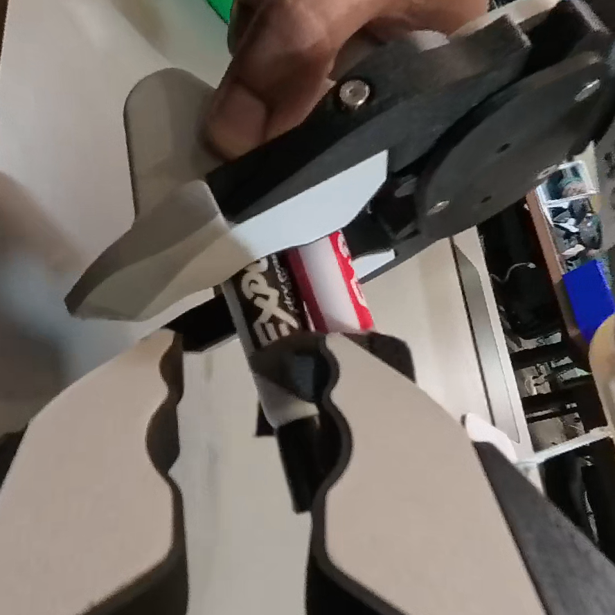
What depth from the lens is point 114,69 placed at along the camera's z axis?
27.1cm

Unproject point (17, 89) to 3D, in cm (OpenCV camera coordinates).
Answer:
(-11.2, -8.2, 21.3)

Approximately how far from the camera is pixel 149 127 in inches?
6.02

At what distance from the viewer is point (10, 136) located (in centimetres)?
20.1

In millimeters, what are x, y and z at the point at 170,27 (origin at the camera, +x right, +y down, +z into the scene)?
(-81, -156, 331)

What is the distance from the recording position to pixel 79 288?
0.15 metres

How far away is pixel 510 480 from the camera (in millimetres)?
88

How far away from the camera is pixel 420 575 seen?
0.230 ft

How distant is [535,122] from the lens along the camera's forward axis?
15.2cm

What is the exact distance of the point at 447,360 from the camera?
574mm
